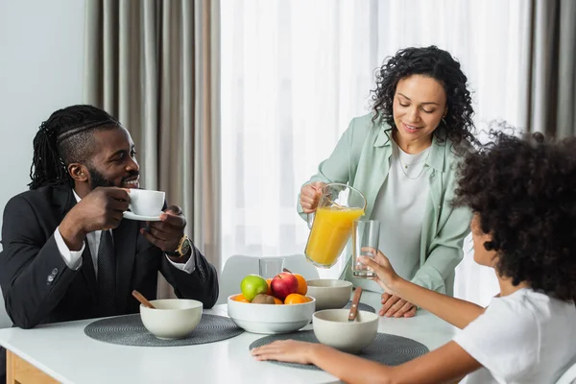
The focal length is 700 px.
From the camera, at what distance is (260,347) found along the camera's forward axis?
1435mm

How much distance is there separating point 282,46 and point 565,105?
1.70 meters

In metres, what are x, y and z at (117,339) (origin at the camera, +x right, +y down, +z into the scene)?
(-0.37, 0.32, 1.53)

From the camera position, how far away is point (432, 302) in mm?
1660

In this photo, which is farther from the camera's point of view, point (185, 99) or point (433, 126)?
point (185, 99)

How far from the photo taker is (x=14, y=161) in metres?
2.70

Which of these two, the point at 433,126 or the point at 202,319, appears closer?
the point at 202,319

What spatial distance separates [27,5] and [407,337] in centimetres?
198

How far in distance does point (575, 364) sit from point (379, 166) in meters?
1.15

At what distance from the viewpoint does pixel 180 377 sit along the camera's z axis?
1.27 meters

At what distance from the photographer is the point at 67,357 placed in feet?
4.58

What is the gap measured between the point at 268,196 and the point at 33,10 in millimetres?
1350

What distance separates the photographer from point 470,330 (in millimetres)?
1220

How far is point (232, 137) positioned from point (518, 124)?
1.75 metres

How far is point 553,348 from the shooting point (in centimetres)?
123

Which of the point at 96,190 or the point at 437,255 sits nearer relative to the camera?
the point at 96,190

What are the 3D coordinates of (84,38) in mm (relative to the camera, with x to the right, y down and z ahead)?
(-824, -618, 2818)

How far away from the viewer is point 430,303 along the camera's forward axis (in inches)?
65.4

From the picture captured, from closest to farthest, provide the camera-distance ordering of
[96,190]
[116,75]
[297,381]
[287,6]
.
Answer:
[297,381] < [96,190] < [116,75] < [287,6]

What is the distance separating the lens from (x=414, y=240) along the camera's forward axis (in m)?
2.27

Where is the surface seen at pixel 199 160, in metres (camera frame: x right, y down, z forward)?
(-0.40, -0.14, 3.11)

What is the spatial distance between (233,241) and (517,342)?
2.23 meters

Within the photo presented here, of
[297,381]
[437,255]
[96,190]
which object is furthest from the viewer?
[437,255]
